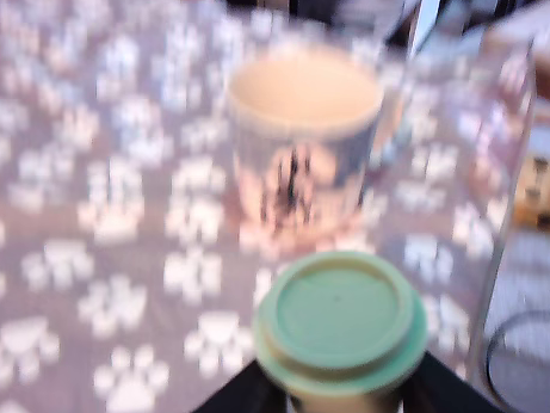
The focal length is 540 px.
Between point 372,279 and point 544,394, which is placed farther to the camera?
point 544,394

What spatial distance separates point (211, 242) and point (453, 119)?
209mm

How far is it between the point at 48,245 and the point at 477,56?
1.252 ft

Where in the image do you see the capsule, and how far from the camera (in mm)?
(340, 326), 99 mm

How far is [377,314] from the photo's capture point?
101 mm

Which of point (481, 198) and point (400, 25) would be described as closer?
point (481, 198)

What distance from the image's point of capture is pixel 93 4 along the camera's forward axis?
0.525m

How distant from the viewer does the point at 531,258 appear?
1.168 meters

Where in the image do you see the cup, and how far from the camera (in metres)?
(306,139), 0.258 metres

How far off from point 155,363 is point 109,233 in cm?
8.9

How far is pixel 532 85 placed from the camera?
44.3 centimetres

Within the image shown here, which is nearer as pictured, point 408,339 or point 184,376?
point 408,339

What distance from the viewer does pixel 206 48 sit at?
1.556ft

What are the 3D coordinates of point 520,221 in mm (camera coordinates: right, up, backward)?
(575, -34, -1237)

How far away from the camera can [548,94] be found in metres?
0.960

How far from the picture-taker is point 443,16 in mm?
1856

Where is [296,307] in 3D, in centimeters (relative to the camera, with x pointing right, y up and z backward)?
(0.4, -2.0, -10.4)

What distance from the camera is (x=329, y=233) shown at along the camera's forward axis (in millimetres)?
310

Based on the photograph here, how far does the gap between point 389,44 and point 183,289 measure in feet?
3.616
